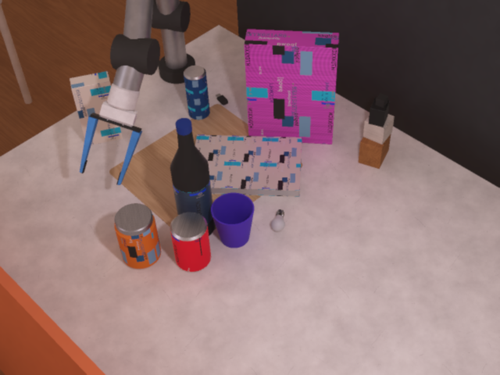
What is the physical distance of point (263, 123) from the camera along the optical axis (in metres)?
1.763

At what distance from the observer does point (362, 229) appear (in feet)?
5.284

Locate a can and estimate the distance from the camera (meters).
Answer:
[191,241], 1.473 meters

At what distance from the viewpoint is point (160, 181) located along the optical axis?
1.725 meters

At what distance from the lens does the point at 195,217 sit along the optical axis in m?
1.505

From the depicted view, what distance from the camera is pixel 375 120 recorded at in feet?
5.411

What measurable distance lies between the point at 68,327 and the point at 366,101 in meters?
0.967

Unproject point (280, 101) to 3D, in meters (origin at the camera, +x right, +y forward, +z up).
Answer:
(0.068, 1.708, 0.193)

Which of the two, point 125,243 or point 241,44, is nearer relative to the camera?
point 125,243

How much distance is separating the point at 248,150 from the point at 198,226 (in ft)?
1.068

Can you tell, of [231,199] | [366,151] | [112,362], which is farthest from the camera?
[366,151]

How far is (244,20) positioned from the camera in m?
2.172

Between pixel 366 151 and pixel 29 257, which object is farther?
pixel 366 151

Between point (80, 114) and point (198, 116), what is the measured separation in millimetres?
283

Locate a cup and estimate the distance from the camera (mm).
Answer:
[233,214], 1606 mm

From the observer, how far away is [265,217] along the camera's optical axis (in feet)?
5.388

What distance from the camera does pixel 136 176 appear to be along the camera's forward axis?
1.738 m

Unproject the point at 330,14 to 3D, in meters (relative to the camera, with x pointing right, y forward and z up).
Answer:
(0.202, 1.891, 0.432)

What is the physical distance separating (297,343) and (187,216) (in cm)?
33.0
